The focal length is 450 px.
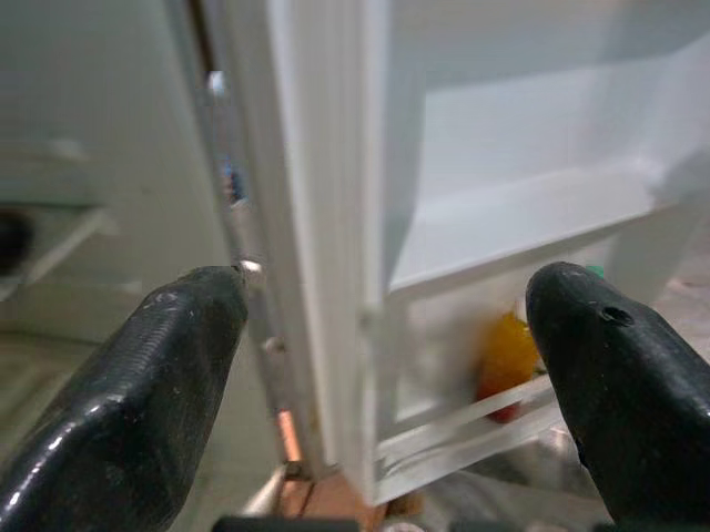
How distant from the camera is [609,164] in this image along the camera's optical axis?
42.6cm

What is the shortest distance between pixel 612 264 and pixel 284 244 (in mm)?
384

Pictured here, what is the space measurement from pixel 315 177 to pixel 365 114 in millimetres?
62

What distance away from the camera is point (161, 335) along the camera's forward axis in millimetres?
67

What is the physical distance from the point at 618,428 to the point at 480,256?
11.16 inches

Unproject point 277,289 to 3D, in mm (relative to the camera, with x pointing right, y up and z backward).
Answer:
(-67, -20, -375)

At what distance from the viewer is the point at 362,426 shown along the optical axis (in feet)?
1.345

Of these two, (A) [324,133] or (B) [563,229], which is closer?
(A) [324,133]

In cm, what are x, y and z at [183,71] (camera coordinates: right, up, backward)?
(-10.2, 11.4, -26.1)

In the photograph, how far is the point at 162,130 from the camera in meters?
0.287

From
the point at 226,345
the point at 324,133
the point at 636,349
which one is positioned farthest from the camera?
the point at 324,133

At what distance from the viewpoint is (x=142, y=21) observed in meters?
0.244

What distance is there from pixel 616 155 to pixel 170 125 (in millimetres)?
395

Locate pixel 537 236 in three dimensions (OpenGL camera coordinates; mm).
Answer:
(146, 23, -363)

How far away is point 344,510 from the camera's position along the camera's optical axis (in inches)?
24.58

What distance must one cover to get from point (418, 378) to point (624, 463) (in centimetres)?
50.5

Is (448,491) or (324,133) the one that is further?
(448,491)

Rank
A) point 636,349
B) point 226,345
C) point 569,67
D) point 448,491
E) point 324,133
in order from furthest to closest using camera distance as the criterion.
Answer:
point 448,491
point 569,67
point 324,133
point 226,345
point 636,349

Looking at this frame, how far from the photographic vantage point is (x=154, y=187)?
0.317 m

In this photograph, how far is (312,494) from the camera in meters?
0.646

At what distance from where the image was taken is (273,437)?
0.558 meters

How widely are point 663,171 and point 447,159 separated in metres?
0.231

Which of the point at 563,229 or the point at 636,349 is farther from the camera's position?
the point at 563,229
